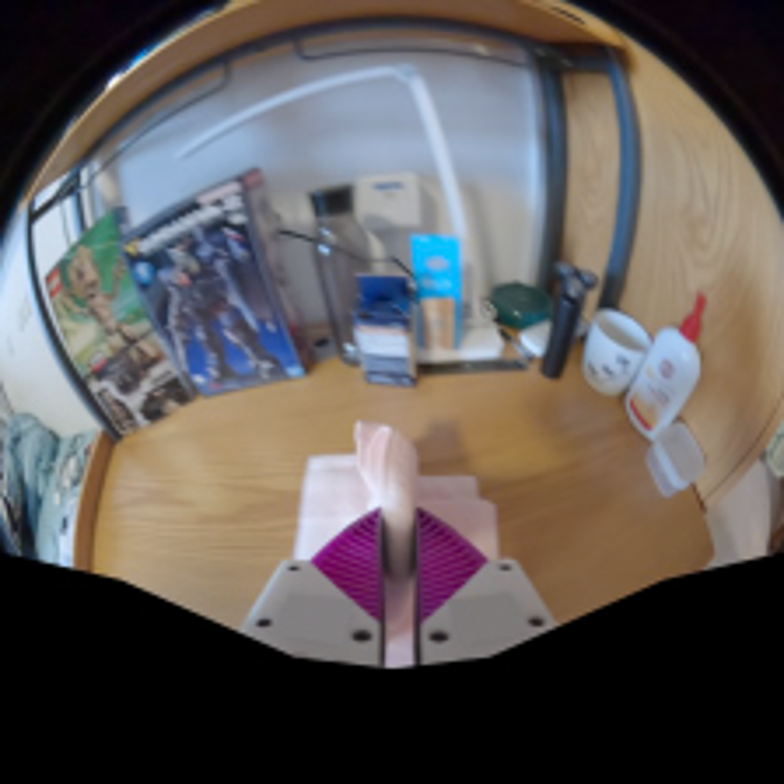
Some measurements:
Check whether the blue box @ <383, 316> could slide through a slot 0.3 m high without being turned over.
yes
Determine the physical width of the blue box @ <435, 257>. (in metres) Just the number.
0.052
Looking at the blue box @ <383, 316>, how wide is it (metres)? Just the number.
0.066
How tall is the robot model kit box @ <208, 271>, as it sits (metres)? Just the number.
0.292
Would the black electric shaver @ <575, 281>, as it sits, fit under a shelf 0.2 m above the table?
yes
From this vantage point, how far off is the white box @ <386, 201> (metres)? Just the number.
0.389
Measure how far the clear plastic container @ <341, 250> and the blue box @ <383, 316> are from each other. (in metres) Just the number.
0.098
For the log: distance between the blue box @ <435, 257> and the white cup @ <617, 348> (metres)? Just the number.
0.255
